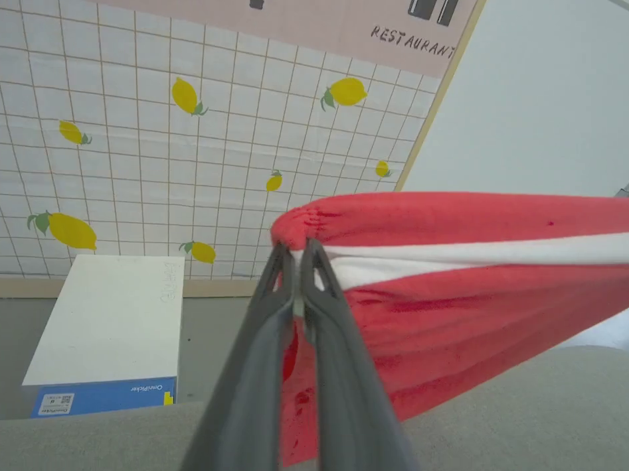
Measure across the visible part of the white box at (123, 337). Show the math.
Real size ≈ 22.3 cm
Edge pixels: (42, 335), (179, 339)
Apparent size = √((179 − 42)² + (339 − 335)²) = 137 px
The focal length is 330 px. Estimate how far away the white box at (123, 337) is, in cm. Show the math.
Distance = focal length × real size / apparent size = 330 × 22.3 / 137 = 53.7 cm
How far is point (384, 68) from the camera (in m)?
0.582
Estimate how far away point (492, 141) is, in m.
0.756
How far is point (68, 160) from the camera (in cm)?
55.6
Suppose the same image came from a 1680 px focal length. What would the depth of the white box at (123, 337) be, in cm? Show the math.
Distance = focal length × real size / apparent size = 1680 × 22.3 / 137 = 273.5 cm
